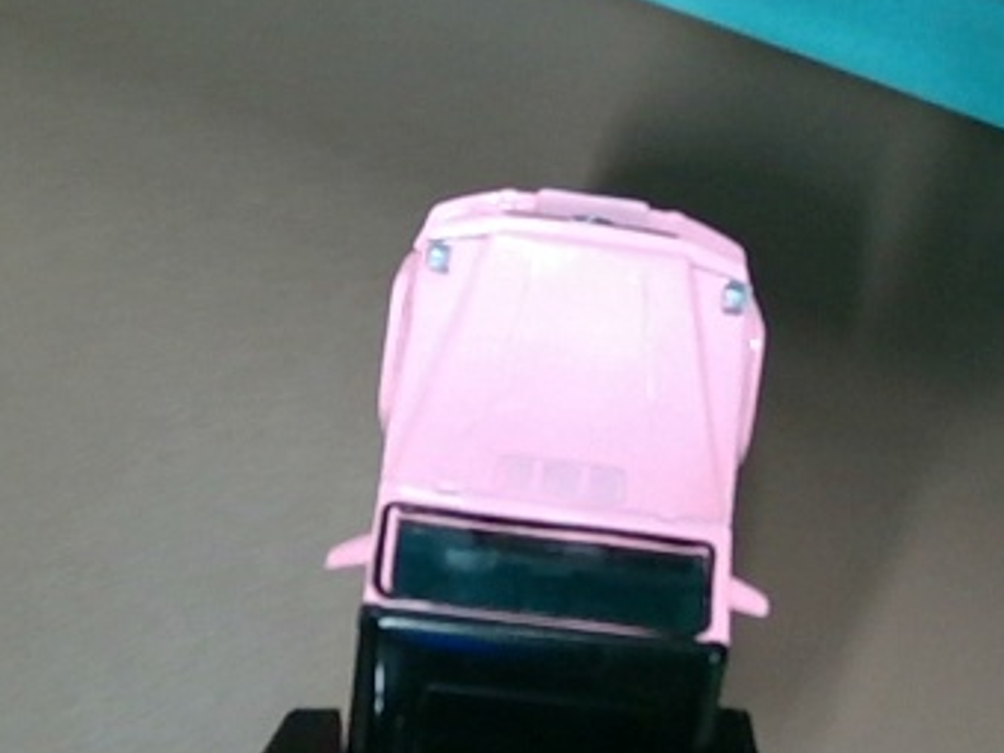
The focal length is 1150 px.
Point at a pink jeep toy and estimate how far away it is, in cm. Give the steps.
Pixel: (574, 335)
Edge pixels: (543, 621), (588, 195)
Span in pixels = sqrt((588 - 543)**2 + (621 - 195)**2) = 428 px
Real span ~ 5.6 cm
Distance from the camera = focal length * real span / span in pixels = 1150 * 5.6 / 428 = 15.0 cm
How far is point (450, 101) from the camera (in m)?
0.203
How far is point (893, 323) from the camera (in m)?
0.204
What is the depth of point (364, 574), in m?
0.207
